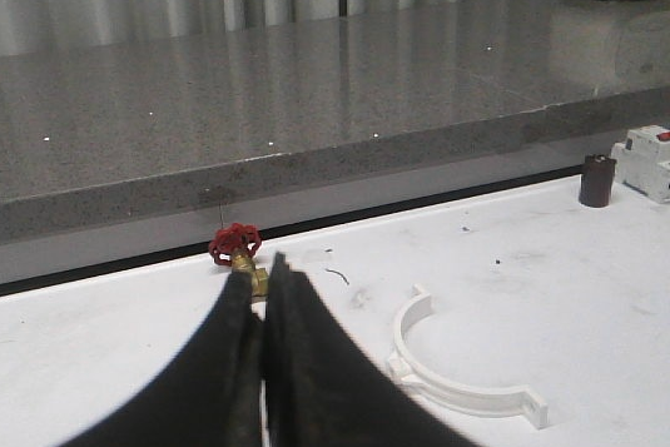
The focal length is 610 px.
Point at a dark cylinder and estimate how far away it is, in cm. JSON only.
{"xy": [599, 165], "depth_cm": 64.9}
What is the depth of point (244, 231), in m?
0.59
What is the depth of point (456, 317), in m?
0.52
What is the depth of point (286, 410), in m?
0.09
